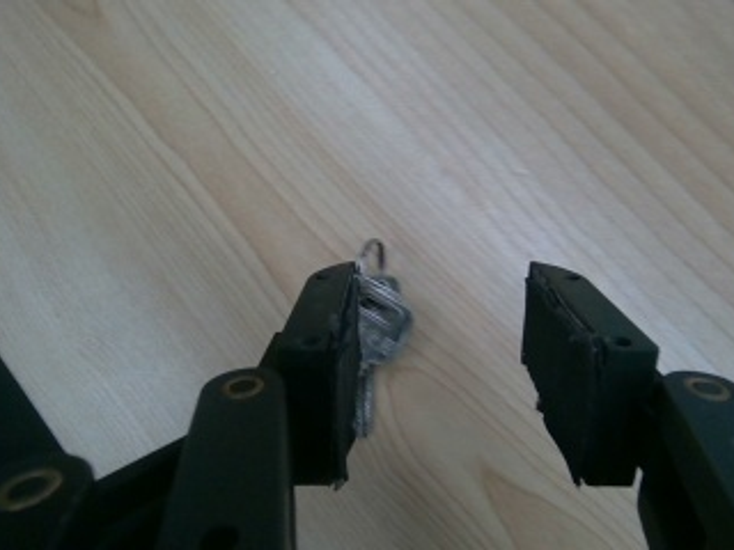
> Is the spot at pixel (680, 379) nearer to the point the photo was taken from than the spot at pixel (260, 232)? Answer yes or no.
Yes
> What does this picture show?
A black two-fingered gripper is open above a light wood-grain surface, with a small bunch of silvery metal keys beside its left finger.
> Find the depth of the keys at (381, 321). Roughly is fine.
~0.16 m
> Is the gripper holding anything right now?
No, its jaws are open with nothing gripped between them.
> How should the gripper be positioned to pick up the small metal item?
Shift left to center it, then close gently.
